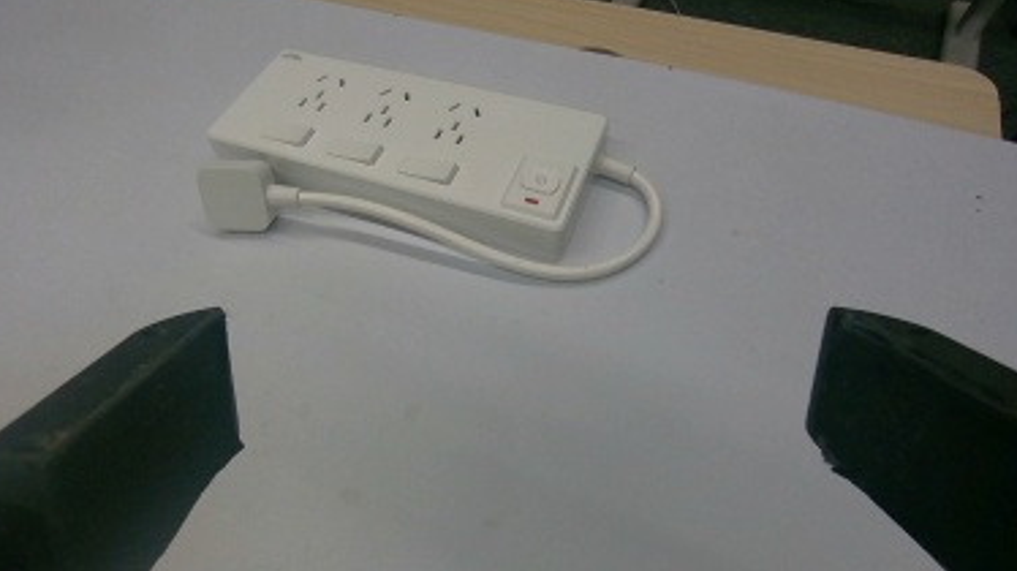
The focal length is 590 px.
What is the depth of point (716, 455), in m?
0.240
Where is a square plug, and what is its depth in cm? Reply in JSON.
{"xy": [235, 199], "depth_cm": 31.0}
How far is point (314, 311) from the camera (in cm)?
29.3
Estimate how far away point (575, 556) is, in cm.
22.3
